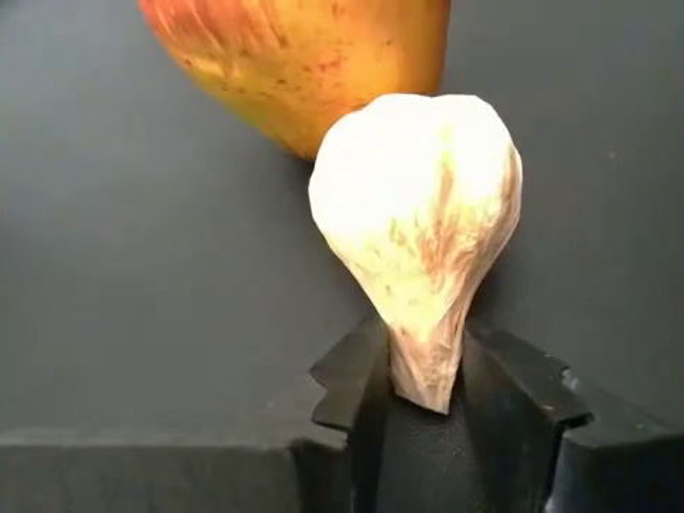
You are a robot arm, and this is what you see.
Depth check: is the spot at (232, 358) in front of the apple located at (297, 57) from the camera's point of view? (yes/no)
no
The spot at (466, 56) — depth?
16.4 cm
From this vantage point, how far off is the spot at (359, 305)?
12.0 cm
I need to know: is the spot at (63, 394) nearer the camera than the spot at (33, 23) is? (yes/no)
yes
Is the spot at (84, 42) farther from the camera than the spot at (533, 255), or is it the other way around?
the spot at (84, 42)
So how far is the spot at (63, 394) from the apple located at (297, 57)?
10.4 cm
